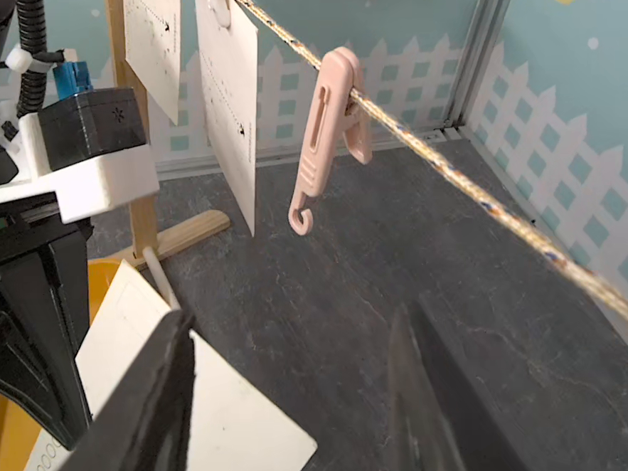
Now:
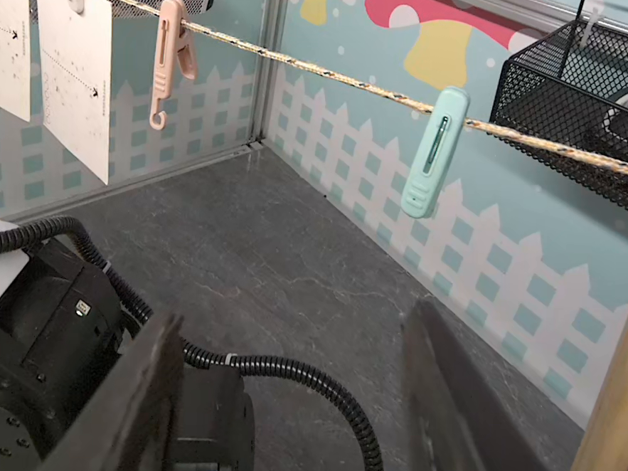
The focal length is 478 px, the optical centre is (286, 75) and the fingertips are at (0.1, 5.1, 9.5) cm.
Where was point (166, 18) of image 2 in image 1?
[327, 83]
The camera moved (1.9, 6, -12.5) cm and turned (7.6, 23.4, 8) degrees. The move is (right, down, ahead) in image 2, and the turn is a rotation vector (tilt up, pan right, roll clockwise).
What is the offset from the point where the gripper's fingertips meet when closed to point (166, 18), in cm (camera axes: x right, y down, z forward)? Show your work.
In image 1: (327, 83)
Lens distortion: small
With the camera's turn undone = (327, 83) rotated by (-7.6, -23.4, -8) degrees = (131, 158)
Shift in y = 158 - 18 = 140 px
Pixels from centre = 158 - 75 = 83 px
Depth = (focal length * move down - pixels from centre * move ahead) / shift = (478 * 6 - 83 * (-12.5)) / 140 = (2868 - (-1037.5)) / 140 = 3905.5 / 140 = 27.9 cm
Right of the camera ≈ -7.0 cm
Down from the camera ≈ -3.1 cm
Offset = (right, down, depth) - fingertips = (-7.0, -3.1, 27.9) - (0.1, 5.1, 9.5) = (-7.1, -8.2, 18.4) cm
Would closing now pinch that exact spot? no
